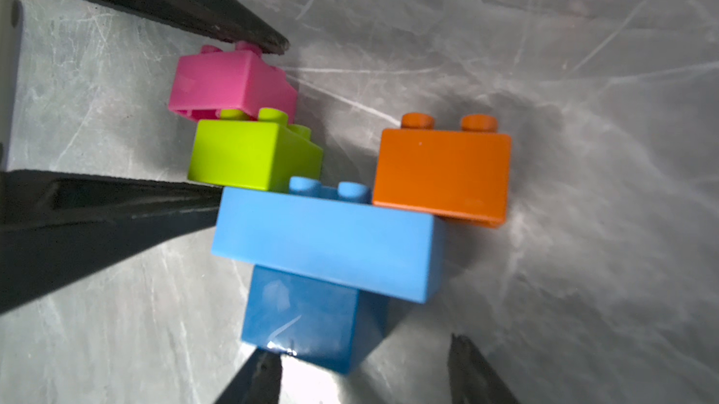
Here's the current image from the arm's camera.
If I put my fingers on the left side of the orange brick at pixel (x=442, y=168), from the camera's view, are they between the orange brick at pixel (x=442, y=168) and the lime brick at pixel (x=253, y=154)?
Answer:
yes
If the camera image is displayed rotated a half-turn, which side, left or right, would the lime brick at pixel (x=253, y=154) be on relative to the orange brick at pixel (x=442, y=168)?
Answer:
right
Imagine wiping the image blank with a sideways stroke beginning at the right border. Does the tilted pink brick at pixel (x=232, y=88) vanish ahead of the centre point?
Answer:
no
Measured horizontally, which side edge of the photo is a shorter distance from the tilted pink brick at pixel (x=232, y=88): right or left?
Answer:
left
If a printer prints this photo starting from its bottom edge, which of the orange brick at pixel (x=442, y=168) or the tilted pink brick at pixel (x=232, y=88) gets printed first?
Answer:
the orange brick
